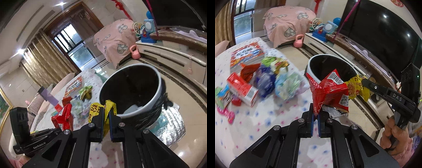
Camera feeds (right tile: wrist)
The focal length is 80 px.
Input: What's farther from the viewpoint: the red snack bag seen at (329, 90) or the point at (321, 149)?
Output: the point at (321, 149)
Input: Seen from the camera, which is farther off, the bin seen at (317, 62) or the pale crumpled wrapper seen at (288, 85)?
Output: the bin
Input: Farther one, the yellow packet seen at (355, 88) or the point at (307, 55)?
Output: the point at (307, 55)
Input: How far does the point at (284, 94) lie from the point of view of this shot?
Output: 0.154 meters
